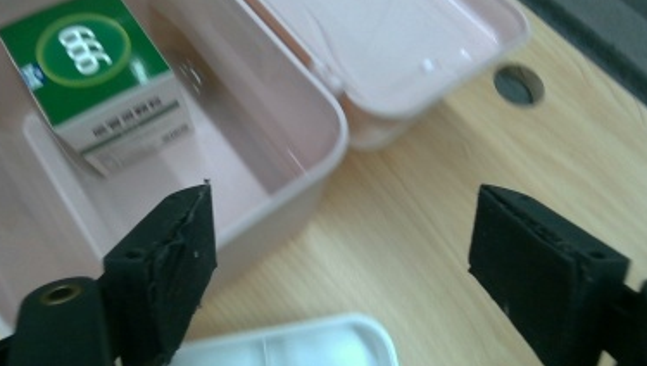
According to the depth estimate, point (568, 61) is 0.372 m from the camera.
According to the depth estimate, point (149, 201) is 0.273 m from the camera.
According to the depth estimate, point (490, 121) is 0.336 m from the camera.
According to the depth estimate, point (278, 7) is 0.242 m from the camera.
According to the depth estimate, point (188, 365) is 0.240 m from the camera.
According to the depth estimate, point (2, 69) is 0.245 m from the camera.
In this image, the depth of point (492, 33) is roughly 0.262 m.
